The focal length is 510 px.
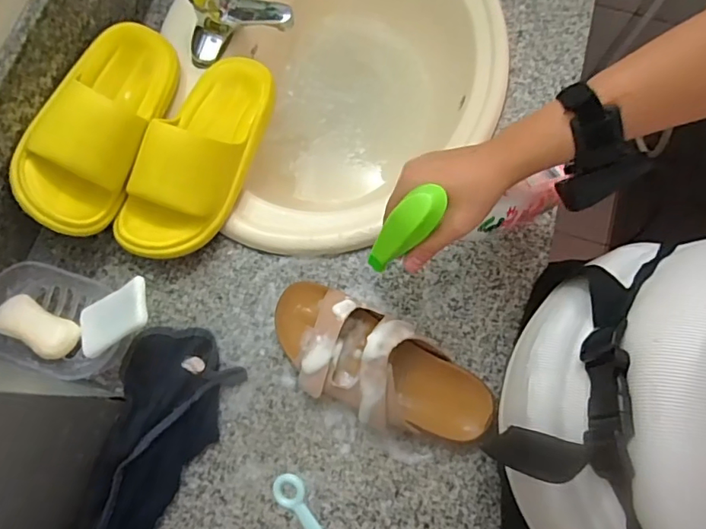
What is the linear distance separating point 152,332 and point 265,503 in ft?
0.726

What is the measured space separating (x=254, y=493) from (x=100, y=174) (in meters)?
0.365

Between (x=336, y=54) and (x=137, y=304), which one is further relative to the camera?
(x=336, y=54)

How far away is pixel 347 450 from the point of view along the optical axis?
0.545 metres

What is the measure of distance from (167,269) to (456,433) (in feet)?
1.219

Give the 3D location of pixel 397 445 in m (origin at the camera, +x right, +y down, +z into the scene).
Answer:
(0.047, 0.193, 0.547)

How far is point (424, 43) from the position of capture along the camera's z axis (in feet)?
2.500

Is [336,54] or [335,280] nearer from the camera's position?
[335,280]

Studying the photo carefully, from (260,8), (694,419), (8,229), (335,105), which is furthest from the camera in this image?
(335,105)

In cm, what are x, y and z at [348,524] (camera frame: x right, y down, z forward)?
(-0.4, 26.6, 52.5)

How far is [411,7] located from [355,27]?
0.093 meters

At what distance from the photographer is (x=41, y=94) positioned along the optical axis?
553mm

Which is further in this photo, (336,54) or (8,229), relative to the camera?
(336,54)

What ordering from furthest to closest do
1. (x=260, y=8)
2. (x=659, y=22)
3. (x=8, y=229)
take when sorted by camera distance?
1. (x=659, y=22)
2. (x=260, y=8)
3. (x=8, y=229)

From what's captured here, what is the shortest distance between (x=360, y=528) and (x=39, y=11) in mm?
621

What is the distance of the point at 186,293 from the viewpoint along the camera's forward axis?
0.594 meters

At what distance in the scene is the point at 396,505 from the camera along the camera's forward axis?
0.529 metres

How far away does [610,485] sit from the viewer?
335 mm

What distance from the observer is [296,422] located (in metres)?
0.554

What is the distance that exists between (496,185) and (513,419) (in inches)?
7.68

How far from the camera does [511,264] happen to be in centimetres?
60.2

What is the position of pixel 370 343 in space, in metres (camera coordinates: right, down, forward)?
(0.018, 0.078, 0.509)

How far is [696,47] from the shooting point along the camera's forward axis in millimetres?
368
